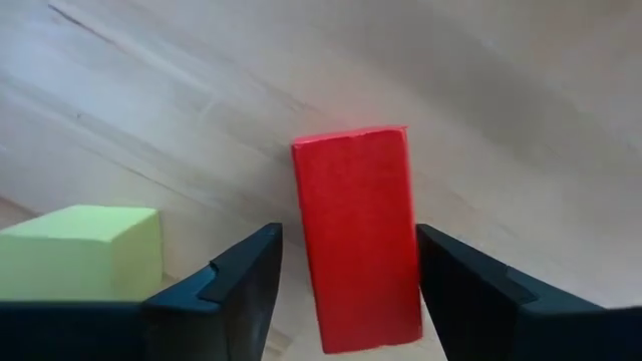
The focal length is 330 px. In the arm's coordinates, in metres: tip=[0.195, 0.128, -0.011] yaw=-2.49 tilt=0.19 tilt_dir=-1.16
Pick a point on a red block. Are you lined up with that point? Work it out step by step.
Red block: pixel (356, 252)
Going straight down, the gripper lands at: (353, 240)
Gap right in the picture ~ -0.003 m
Gap up in the picture ~ 0.005 m (measured in the arm's xy plane; from this camera angle, the point appears below the landing spot)
Picture right, in the arm's axes = (cos(yaw), sin(yaw)) = (cos(-2.49), sin(-2.49)) = (-0.795, -0.606)
Picture up, in the arm's axes = (-sin(yaw), cos(yaw)) = (0.606, -0.795)
Move = gap right * picture right + gap up * picture up = -0.003 * (-0.795, -0.606) + 0.005 * (0.606, -0.795) = (0.005, -0.002) m
Goal = tip + move = (0.195, 0.128) + (0.005, -0.002) = (0.200, 0.126) m
Length of the move = sqrt(0.005**2 + (-0.002)**2) = 0.005 m
Lined up (within 0.02 m)? 0.005 < 0.02, so yes
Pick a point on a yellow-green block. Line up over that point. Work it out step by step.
Yellow-green block: pixel (81, 252)
Going straight down, the gripper lands at: (353, 240)
Gap right in the picture ~ -0.074 m
Gap up in the picture ~ 0.006 m (measured in the arm's xy plane; from this camera angle, the point appears below the landing spot)
Picture right, in the arm's axes = (cos(yaw), sin(yaw)) = (cos(-2.49), sin(-2.49)) = (-0.795, -0.606)
Picture up, in the arm's axes = (-sin(yaw), cos(yaw)) = (0.606, -0.795)
Move = gap right * picture right + gap up * picture up = -0.074 * (-0.795, -0.606) + 0.006 * (0.606, -0.795) = (0.062, 0.040) m
Goal = tip + move = (0.195, 0.128) + (0.062, 0.040) = (0.257, 0.168) m
Length of the move = sqrt(0.062**2 + 0.040**2) = 0.074 m
Lined up before moving (within 0.02 m)? 0.074 >= 0.02, so no
